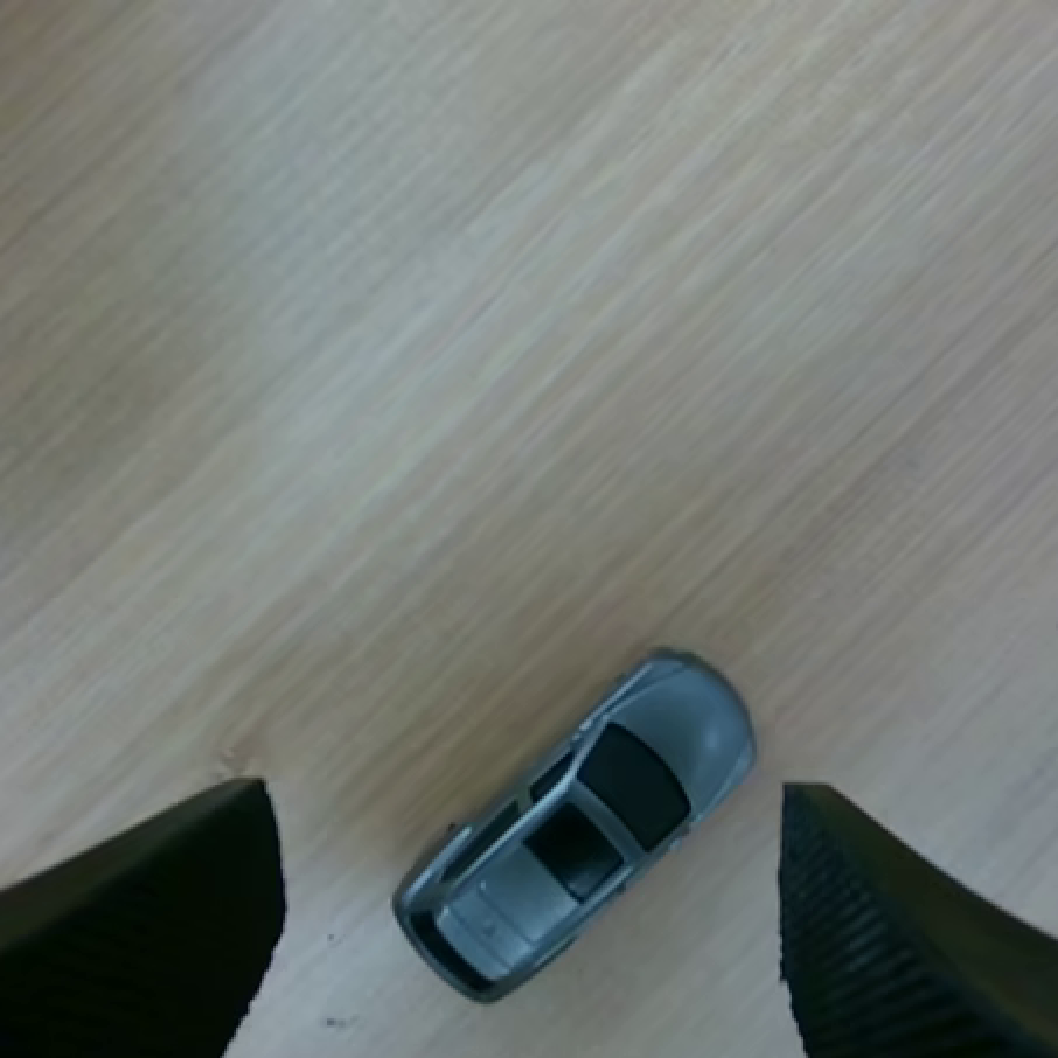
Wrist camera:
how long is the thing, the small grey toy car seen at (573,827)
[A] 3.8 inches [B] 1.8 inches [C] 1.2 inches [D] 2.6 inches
[D]
